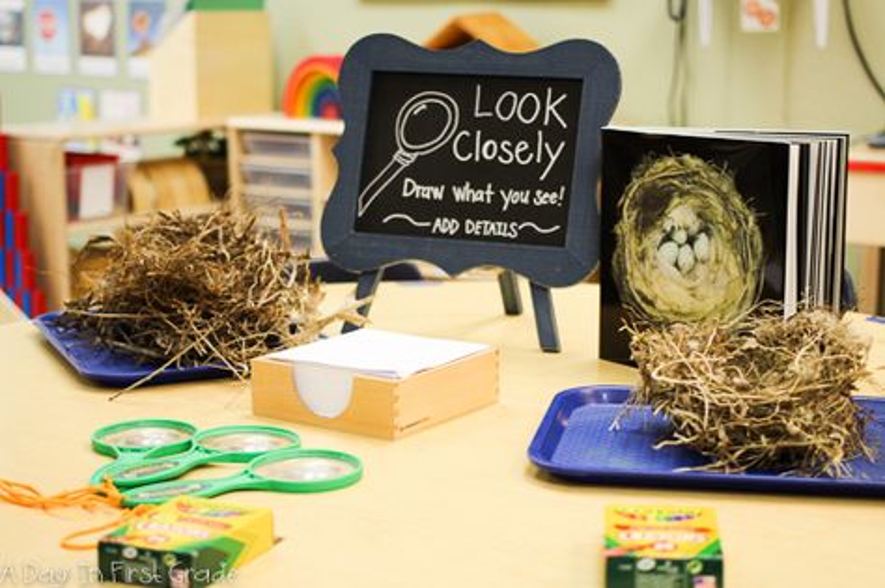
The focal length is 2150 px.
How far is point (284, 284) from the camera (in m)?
1.778
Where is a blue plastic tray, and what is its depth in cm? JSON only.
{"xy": [112, 361], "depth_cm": 175.6}
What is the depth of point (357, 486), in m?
1.471
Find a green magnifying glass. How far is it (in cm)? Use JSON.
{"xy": [264, 476], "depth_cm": 146.7}
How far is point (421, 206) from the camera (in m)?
1.905
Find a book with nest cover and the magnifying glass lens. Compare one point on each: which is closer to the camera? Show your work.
Book with nest cover: at (716, 226), depth ≈ 169.4 cm
Magnifying glass lens: at (305, 469), depth ≈ 148.9 cm
Compare the depths: 148.9 < 169.4
Answer: magnifying glass lens
